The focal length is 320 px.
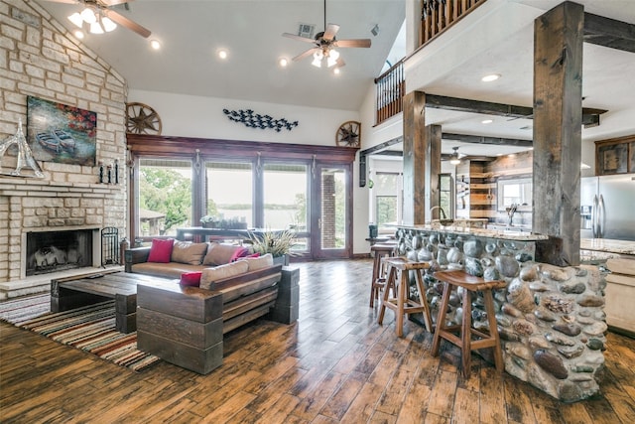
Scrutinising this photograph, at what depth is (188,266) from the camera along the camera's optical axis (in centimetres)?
454

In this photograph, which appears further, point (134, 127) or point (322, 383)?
point (134, 127)

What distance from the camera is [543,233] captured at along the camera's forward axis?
7.84 feet

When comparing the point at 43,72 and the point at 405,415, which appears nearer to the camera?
the point at 405,415

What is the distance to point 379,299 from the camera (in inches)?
168

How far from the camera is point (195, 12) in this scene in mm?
5426

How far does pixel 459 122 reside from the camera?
5.25 m

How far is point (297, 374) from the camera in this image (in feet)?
8.09

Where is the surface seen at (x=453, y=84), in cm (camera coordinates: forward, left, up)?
(369, -156, 145)

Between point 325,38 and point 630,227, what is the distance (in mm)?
5190

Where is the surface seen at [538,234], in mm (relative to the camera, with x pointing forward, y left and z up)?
(2404, -1647, -170)

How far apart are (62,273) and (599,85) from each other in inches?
312

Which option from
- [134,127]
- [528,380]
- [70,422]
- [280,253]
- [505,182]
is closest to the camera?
[70,422]

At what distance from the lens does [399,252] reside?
160 inches

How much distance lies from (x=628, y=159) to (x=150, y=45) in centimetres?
835

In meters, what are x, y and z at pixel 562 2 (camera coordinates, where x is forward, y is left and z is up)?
(2.29, -1.74, 1.49)

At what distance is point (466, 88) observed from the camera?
3.81 metres

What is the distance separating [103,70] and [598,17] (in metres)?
7.06

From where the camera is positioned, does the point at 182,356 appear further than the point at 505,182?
No

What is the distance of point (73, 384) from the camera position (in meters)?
2.32

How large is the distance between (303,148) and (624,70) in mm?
5355

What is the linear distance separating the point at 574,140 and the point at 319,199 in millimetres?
5613

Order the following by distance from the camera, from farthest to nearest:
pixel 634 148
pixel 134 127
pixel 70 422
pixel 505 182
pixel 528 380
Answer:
pixel 505 182 → pixel 134 127 → pixel 634 148 → pixel 528 380 → pixel 70 422
